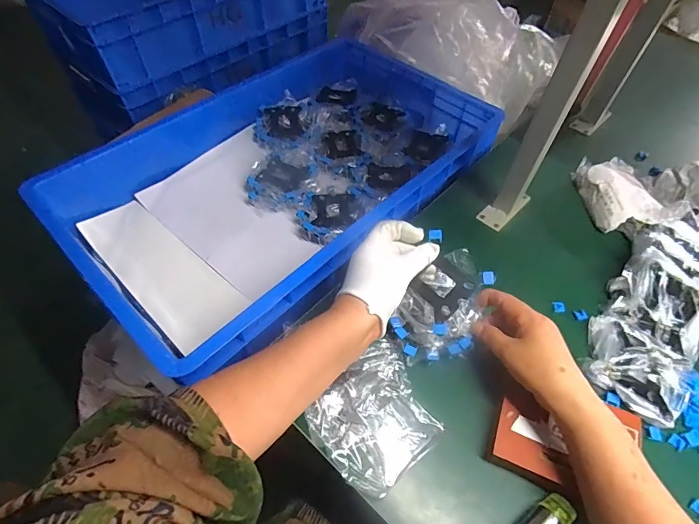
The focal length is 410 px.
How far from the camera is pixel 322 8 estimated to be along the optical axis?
3.670ft

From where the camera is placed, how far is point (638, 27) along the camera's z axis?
2.126 feet

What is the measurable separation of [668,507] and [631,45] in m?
0.677

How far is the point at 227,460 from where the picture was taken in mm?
334

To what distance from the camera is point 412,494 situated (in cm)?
41.2

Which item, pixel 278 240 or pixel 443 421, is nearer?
pixel 443 421

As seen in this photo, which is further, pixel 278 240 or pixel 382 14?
pixel 382 14

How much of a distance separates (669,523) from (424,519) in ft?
0.653

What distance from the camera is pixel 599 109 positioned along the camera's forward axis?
74.0 centimetres

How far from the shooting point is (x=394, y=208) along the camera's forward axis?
57.4 centimetres

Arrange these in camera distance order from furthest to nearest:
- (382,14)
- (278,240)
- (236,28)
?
1. (236,28)
2. (382,14)
3. (278,240)

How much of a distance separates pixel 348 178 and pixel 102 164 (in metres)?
0.381

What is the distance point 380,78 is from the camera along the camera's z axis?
81.7 cm

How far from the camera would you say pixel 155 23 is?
839mm

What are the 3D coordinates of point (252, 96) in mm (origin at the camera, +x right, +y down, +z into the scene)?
(-184, -315, 776)

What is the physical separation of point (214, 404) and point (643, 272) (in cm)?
51.7

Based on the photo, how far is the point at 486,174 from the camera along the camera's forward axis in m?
0.697

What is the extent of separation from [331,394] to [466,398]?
0.154 meters

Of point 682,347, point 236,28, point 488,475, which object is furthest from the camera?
point 236,28

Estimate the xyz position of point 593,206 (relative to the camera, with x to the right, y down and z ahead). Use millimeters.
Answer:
(373, -85, 626)

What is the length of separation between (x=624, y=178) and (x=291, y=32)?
88.6cm

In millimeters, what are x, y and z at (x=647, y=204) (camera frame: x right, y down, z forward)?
(444, -86, 611)
